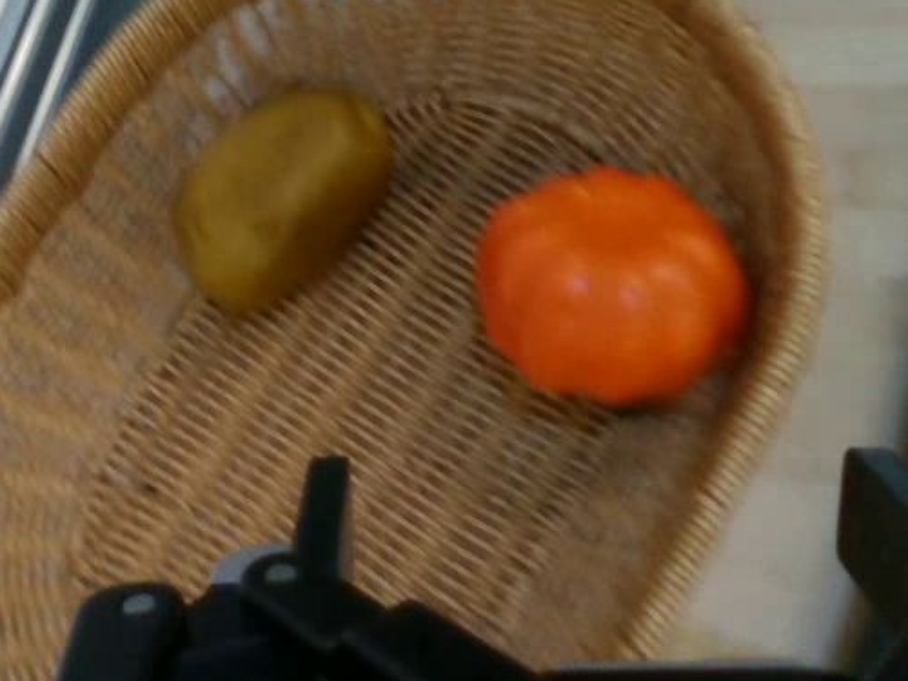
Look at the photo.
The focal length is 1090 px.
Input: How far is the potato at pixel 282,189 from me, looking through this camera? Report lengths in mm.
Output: around 377 mm
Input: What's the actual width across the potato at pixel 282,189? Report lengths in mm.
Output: around 61 mm
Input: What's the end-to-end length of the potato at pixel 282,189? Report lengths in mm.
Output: around 86 mm
